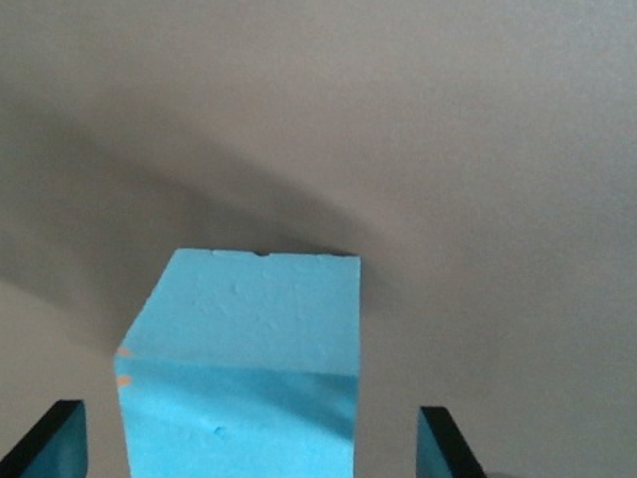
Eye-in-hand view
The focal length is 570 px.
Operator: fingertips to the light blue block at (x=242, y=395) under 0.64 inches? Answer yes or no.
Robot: no
